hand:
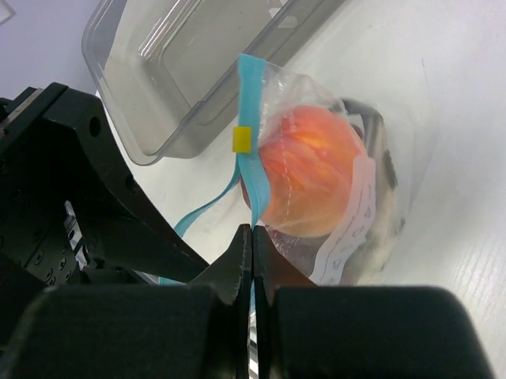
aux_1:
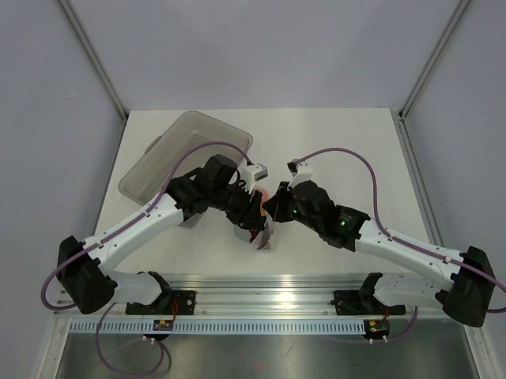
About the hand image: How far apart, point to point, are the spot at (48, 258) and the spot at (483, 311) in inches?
roughly 12.1 inches
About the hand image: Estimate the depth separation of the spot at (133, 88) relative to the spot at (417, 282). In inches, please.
roughly 8.4 inches
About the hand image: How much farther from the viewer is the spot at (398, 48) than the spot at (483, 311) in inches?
roughly 2.5 inches
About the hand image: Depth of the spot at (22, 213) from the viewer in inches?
roughly 4.3 inches
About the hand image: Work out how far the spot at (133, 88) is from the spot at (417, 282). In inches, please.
roughly 18.6 inches
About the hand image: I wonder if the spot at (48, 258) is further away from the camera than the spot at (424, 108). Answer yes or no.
no
